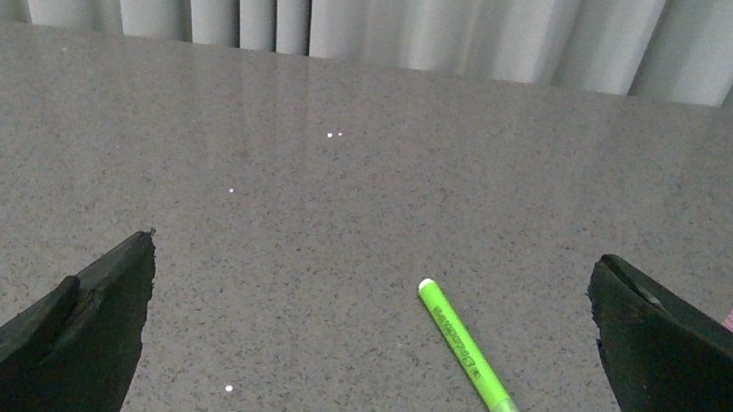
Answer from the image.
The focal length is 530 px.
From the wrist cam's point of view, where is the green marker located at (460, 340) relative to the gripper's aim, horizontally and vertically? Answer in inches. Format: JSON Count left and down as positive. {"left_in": -3.2, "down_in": 8.4}
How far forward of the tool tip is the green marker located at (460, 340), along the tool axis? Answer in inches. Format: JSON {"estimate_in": 6.1}
